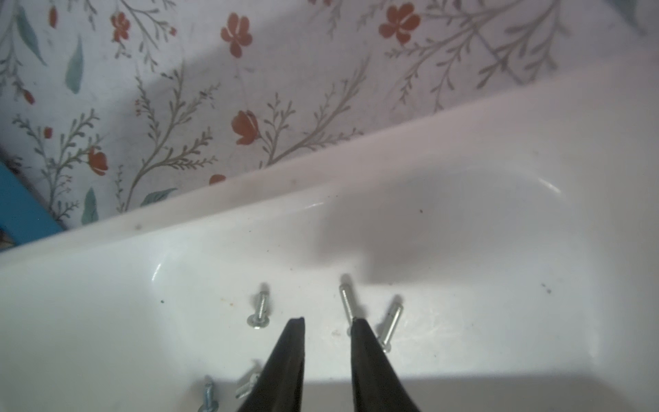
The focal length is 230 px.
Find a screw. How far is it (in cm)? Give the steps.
Position in the image: (257, 321)
Endpoints: (258, 295), (258, 328)
Apparent size = 328 - 295 = 33 px
Real size ~ 1.9 cm
Depth = focal length * real size / apparent size = 230 * 1.9 / 33 = 13.2 cm
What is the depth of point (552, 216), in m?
0.090
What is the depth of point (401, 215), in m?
0.103
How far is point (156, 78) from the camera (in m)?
0.125
